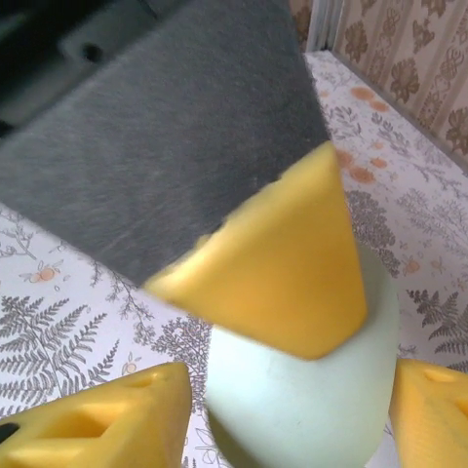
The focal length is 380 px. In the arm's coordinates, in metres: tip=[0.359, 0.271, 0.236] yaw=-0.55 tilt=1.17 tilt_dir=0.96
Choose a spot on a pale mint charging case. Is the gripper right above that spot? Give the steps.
Pale mint charging case: at (301, 400)
Where the gripper would land: (289, 378)
Gap right in the picture: about 0.002 m
Gap up in the picture: about -0.008 m
Picture right, in the arm's axes = (cos(yaw), sin(yaw)) = (cos(-0.55), sin(-0.55)) = (0.853, -0.523)
Picture up, in the arm's axes = (-sin(yaw), cos(yaw)) = (0.523, 0.853)
Move = gap right * picture right + gap up * picture up = 0.002 * (0.853, -0.523) + (-0.008) * (0.523, 0.853) = (-0.002, -0.008) m
Goal = tip + move = (0.359, 0.271) + (-0.002, -0.008) = (0.357, 0.263) m
Length of the move = sqrt((-0.002)^2 + (-0.008)^2) = 0.008 m
Lined up (within 0.02 m)? 0.008 < 0.02, so yes
